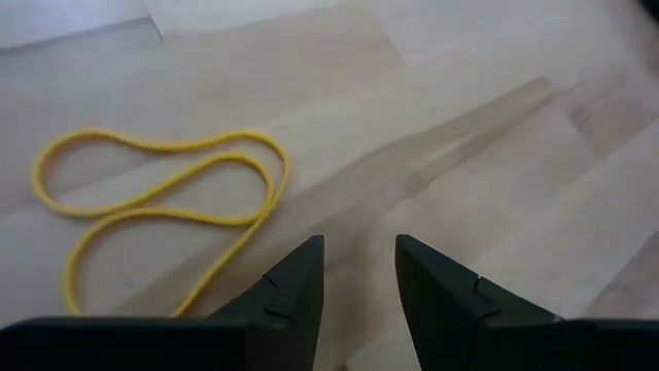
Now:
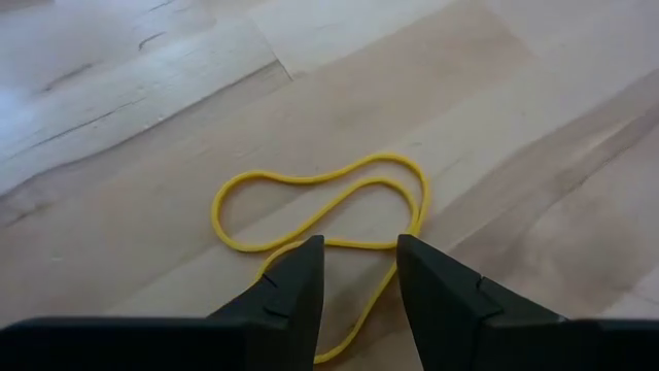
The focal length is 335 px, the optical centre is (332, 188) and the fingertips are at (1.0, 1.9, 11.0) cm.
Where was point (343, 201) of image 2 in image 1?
[196, 173]
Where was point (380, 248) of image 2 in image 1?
[231, 224]
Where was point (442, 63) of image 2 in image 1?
[321, 56]
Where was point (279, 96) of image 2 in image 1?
[145, 55]
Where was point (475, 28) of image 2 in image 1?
[358, 30]
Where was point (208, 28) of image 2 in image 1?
out of view
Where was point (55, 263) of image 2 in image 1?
out of view
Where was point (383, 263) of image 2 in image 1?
[230, 238]
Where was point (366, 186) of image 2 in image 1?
[224, 161]
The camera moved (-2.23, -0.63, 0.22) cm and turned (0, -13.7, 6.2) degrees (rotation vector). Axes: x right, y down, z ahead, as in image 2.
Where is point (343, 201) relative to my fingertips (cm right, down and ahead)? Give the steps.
In image 1: (196, 173)
Lens distortion: small
With the camera's turn undone = (196, 173) rotated by (0, 13.7, -6.2) degrees = (282, 184)
Disparity in x = 282 - 343 = -61 px
Pixels from centre = 282 - 332 = -50 px
Depth = (focal length * move right - pixels from centre * move ahead) / disparity = (335 * (-2.23) - (-50) * 0.22) / (-61) = (-747.05 - (-11)) / (-61) = -736.05 / (-61) = 12.1 cm
Right of the camera = (x - centre x) * depth / focal length = (343 - 332) * 12.1 / 335 = 0.4 cm
Down from the camera = (y - centre y) * depth / focal length = (201 - 188) * 12.1 / 335 = 0.5 cm
From the fingertips = (right, down, depth) - fingertips = (0.4, 0.5, 12.1) - (1.0, 1.9, 11.0) = (-0.6, -1.4, 1.1) cm
Would the fingertips close on that exact spot? no
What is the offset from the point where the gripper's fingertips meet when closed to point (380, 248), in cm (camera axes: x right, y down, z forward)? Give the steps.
In image 1: (231, 224)
Lens distortion: small
With the camera's turn undone = (231, 224) rotated by (0, 13.7, -6.2) degrees = (318, 229)
Disparity in x = 318 - 380 = -62 px
Pixels from centre = 318 - 332 = -14 px
Depth = (focal length * move right - pixels from centre * move ahead) / disparity = (335 * (-2.23) - (-14) * 0.22) / (-62) = (-747.05 - (-3.08)) / (-62) = -743.97 / (-62) = 12.0 cm
Right of the camera = (x - centre x) * depth / focal length = (380 - 332) * 12.0 / 335 = 1.7 cm
Down from the camera = (y - centre y) * depth / focal length = (248 - 188) * 12.0 / 335 = 2.1 cm
From the fingertips = (right, down, depth) - fingertips = (1.7, 2.1, 12.0) - (1.0, 1.9, 11.0) = (0.7, 0.2, 1.0) cm
Would the fingertips close on that exact spot? maybe
